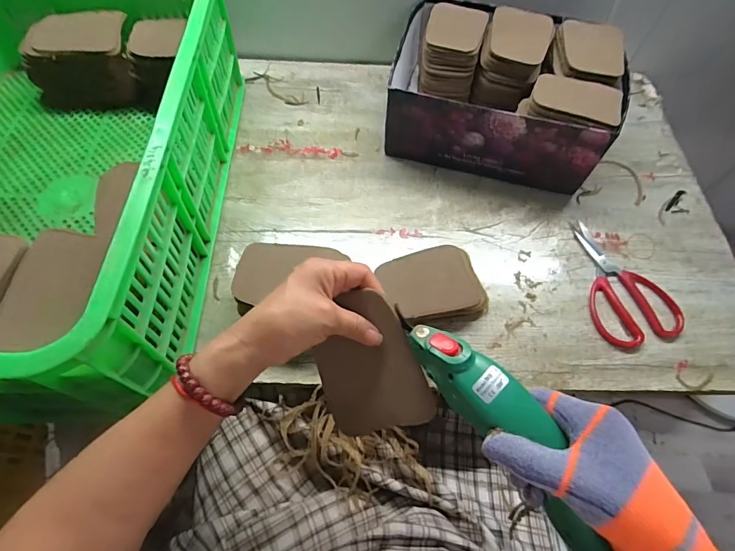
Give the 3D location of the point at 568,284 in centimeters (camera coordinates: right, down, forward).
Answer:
(27.2, 1.3, 55.0)

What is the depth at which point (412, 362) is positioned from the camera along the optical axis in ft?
1.072

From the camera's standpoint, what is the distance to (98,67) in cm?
62.1

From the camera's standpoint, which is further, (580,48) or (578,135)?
(580,48)

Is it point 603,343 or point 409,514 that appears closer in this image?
point 409,514

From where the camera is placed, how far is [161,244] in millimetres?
405

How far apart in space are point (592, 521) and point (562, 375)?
0.876 ft

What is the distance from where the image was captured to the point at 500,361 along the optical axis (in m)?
0.498

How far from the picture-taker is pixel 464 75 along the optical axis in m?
0.647

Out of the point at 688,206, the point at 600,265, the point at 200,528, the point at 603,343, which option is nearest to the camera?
the point at 200,528

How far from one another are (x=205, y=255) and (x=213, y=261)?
16mm

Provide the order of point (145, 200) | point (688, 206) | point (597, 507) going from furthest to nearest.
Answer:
point (688, 206) → point (145, 200) → point (597, 507)

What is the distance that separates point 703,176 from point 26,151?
1.474m

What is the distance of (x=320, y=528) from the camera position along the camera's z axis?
42.3cm

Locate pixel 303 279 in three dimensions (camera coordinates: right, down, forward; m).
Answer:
(-0.048, 0.003, 0.308)

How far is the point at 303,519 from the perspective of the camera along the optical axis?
42.7cm

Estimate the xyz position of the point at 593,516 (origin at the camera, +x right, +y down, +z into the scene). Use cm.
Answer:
(13.4, 14.4, 24.1)

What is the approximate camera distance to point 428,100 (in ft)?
1.814

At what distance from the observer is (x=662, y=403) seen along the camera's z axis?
1025mm

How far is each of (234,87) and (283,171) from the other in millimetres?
197

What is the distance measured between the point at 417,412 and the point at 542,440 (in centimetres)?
9.3

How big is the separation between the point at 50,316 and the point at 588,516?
44.2cm

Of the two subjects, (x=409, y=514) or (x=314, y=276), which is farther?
(x=409, y=514)
